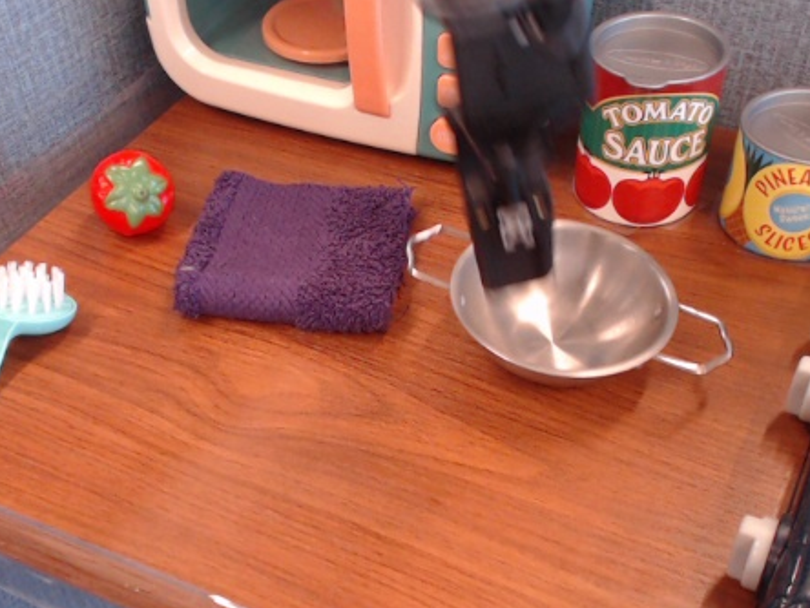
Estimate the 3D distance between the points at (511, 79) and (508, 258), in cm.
6.3
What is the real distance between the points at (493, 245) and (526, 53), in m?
0.07
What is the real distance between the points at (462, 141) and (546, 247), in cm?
7.1
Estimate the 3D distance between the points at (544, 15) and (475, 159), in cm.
8.3
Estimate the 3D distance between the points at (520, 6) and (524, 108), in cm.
3.6
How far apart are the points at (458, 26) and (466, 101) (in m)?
0.03
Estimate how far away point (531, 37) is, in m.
0.37
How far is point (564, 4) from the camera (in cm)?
36.5
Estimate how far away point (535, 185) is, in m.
0.38
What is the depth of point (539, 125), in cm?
37.6
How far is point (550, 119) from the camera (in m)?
0.38
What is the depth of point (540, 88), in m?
0.38
